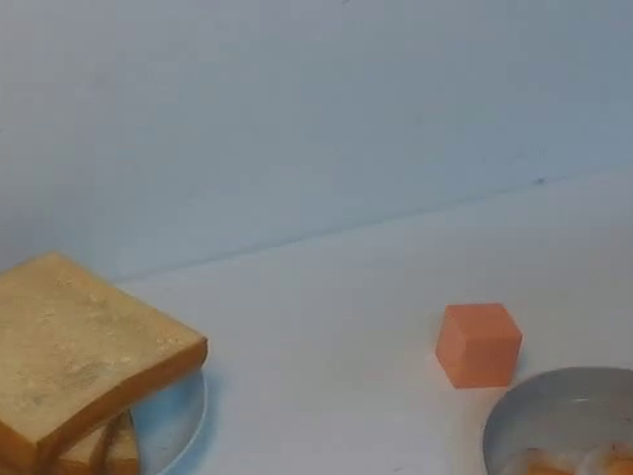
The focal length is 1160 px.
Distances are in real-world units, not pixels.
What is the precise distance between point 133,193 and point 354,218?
0.177 metres

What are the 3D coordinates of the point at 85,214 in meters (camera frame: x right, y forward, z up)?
(-0.133, 0.672, 0.013)

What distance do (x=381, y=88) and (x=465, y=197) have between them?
5.63 inches

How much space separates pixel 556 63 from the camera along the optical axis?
2.719ft

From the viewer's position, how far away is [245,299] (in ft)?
2.344

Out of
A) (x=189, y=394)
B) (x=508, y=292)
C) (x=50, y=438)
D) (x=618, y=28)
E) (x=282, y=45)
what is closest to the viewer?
(x=50, y=438)

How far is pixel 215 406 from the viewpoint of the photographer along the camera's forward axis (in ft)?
2.043

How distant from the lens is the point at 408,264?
2.558 feet

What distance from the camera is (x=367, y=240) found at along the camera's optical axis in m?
0.798

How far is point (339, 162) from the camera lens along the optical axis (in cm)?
76.2

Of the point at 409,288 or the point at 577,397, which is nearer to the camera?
the point at 577,397

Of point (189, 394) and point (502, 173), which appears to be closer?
point (189, 394)

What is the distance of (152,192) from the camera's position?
690mm

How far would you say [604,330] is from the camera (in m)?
0.747

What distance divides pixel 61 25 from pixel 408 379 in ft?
0.895

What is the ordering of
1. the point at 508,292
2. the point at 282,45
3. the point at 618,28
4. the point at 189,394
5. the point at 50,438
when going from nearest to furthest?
the point at 50,438, the point at 189,394, the point at 282,45, the point at 508,292, the point at 618,28

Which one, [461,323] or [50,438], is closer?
[50,438]

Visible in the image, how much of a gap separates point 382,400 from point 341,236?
0.586ft

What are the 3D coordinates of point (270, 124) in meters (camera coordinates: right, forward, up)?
(-0.028, 0.712, 0.069)

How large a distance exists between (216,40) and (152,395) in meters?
0.202

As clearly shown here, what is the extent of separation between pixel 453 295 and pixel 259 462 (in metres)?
0.217

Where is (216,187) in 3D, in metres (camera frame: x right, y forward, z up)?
(-0.061, 0.715, 0.031)

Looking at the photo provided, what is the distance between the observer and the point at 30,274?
2.015 ft
